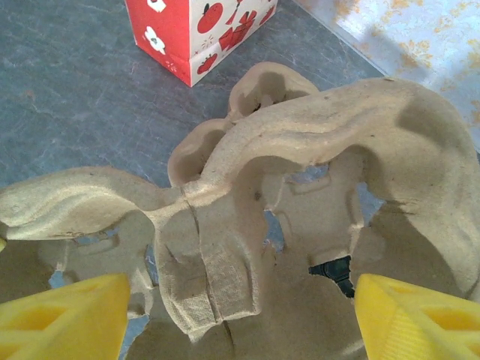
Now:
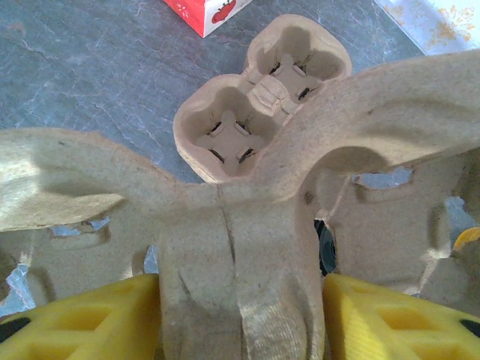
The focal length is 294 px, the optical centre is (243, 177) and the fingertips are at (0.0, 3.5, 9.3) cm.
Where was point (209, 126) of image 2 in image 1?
[200, 165]
